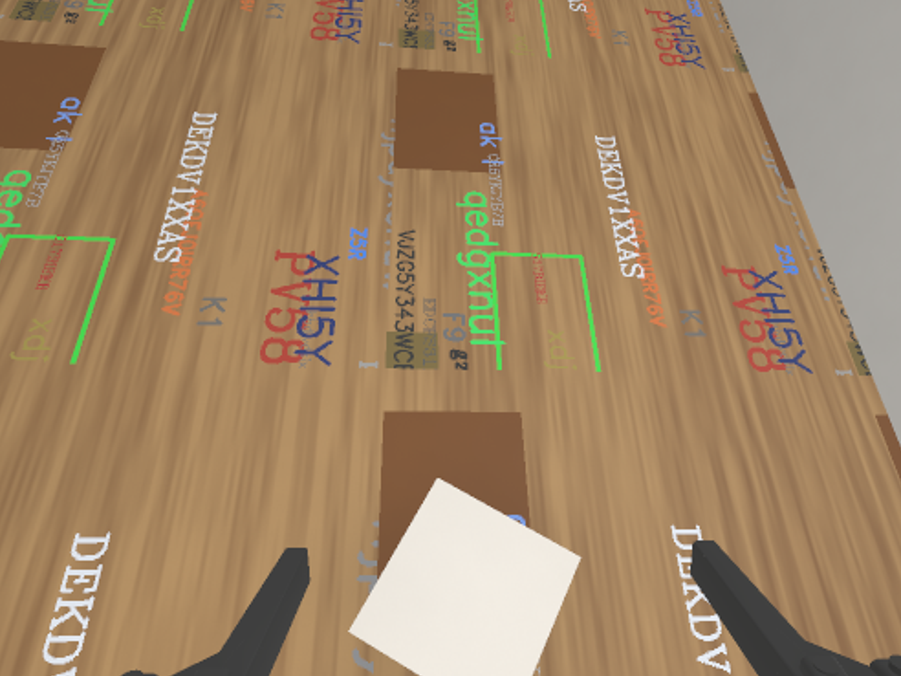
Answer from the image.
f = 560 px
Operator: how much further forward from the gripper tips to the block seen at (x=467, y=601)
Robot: 0.5 cm.
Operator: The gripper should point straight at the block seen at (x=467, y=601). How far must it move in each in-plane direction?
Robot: Left: 0.9 cm, down: 1.7 cm.
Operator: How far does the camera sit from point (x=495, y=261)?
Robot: 29.3 cm.
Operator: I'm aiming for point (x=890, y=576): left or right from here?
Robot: Right.
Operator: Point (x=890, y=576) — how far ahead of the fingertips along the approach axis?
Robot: 6.6 cm.
